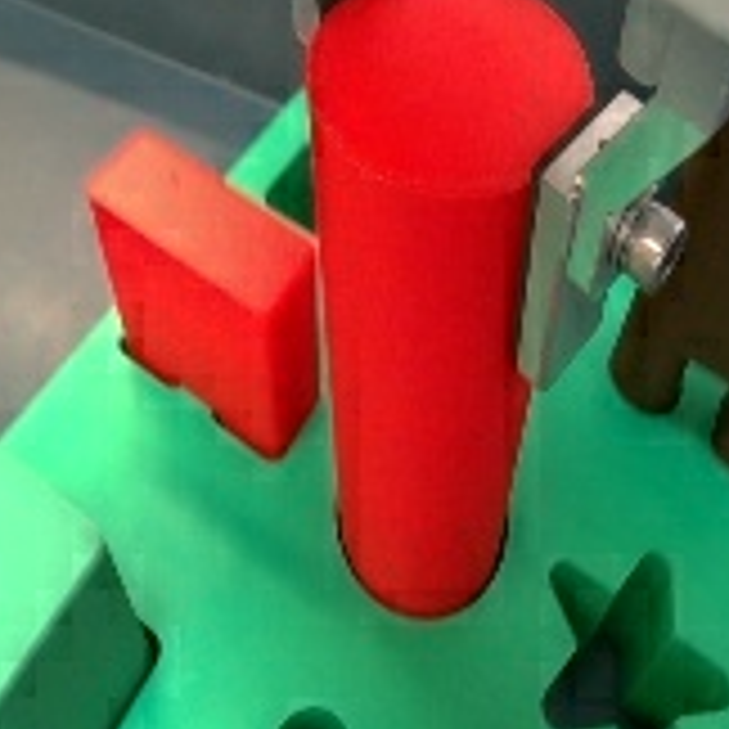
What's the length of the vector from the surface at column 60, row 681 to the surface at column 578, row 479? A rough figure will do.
roughly 15 centimetres

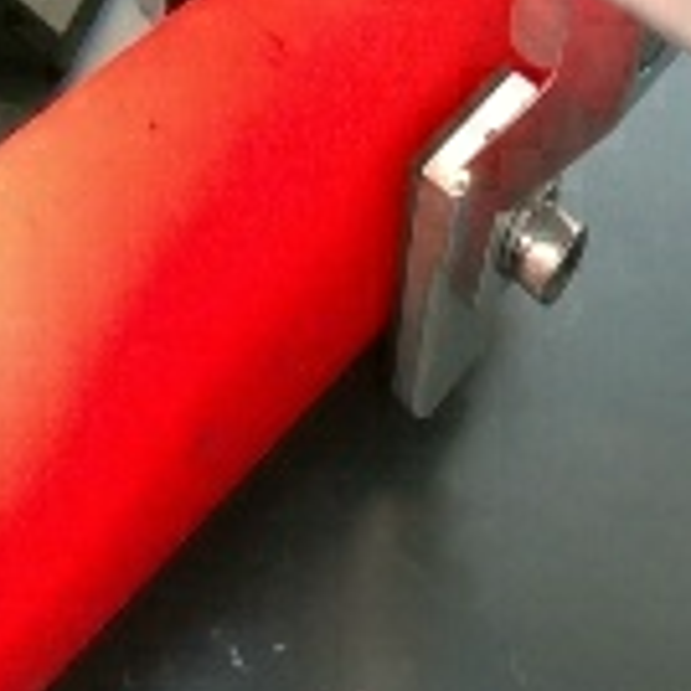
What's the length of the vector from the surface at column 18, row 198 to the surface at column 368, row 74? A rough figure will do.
roughly 6 centimetres

